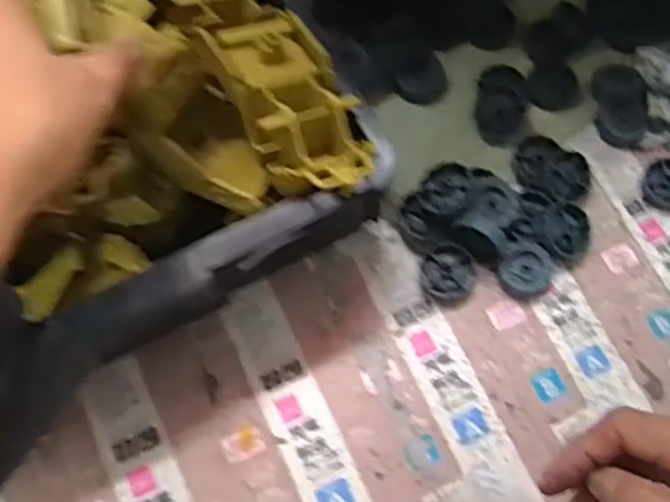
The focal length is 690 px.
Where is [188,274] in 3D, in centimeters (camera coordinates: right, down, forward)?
(-7.3, 1.3, 37.9)

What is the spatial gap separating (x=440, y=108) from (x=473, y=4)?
0.265 ft

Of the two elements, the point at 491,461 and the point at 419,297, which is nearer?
the point at 491,461

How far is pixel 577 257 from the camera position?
469 mm

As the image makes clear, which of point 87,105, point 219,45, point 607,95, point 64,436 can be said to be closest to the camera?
point 87,105

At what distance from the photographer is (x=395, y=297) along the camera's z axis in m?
0.47

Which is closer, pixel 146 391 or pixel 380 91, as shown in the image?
pixel 146 391

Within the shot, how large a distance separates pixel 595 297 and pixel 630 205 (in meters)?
0.08

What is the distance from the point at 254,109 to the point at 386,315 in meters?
0.16

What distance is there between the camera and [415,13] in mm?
518

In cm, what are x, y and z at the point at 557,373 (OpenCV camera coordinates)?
(15.0, 8.2, 44.5)

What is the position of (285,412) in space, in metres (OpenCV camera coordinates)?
(-0.029, 0.103, 0.448)

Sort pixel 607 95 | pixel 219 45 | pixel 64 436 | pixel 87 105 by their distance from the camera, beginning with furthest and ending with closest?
pixel 607 95 > pixel 64 436 > pixel 219 45 > pixel 87 105

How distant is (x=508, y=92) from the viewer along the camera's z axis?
494mm

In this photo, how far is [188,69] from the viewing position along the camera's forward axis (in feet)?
1.33

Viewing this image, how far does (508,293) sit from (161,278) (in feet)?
0.74

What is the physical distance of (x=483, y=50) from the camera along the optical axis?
53.3 cm

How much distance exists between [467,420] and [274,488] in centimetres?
12.7

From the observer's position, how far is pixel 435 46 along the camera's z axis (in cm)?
53.1

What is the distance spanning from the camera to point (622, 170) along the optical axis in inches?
19.49

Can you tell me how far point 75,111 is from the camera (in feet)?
0.98

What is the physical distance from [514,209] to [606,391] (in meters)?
0.14

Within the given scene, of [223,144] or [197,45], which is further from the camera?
[223,144]
